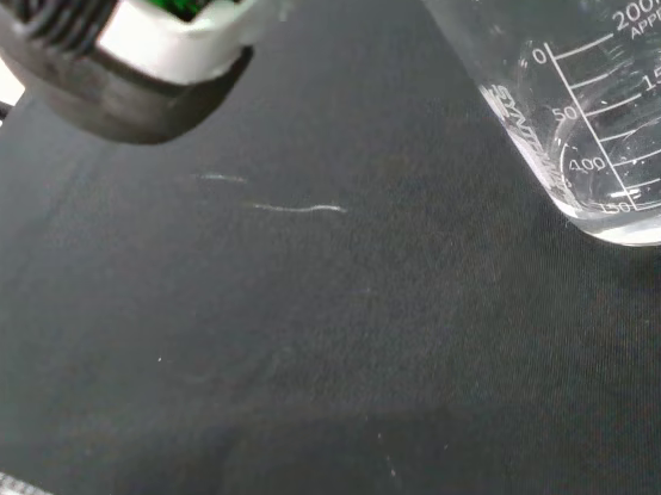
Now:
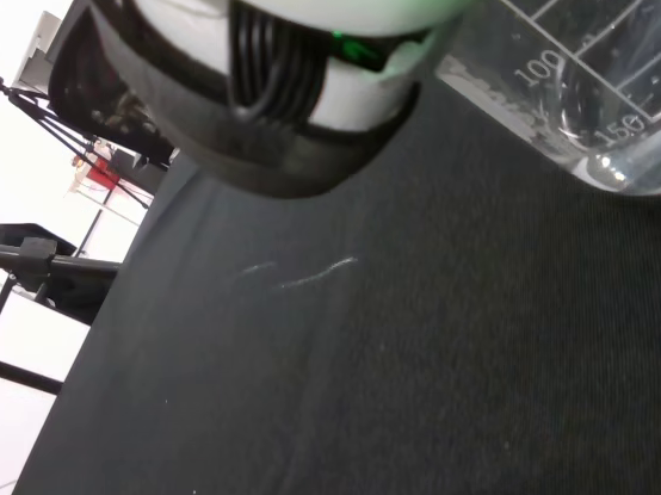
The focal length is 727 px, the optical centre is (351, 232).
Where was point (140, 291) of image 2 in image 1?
[53, 152]
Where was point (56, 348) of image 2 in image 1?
out of view
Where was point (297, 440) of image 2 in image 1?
[279, 341]
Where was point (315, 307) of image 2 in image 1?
[296, 236]
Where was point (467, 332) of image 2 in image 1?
[449, 298]
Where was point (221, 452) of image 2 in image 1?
[189, 333]
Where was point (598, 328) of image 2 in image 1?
[554, 323]
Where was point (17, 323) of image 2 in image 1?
out of view
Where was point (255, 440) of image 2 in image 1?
[231, 332]
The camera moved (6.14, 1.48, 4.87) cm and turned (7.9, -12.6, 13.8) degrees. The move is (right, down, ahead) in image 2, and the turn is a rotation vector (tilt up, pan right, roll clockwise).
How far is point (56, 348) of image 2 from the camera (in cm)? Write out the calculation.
Match in image 1: out of view, so can't triangulate
Depth by eye ≈ 207.2 cm
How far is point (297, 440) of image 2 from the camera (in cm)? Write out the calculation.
Match in image 1: (279, 341)
Lens distortion: small
With the camera's turn undone = (279, 341) rotated by (-7.9, 12.6, -13.8) degrees = (480, 442)
Parallax in x = 480 - 297 = 183 px
Pixels from centre = 480 - 351 = 129 px
Depth = (focal length · move right - pixels from centre · move ahead) / parallax = (727 · 6.14 - 129 · 4.87) / 183 = (4463.78 - 628.23) / 183 = 3835.55 / 183 = 21.0 cm
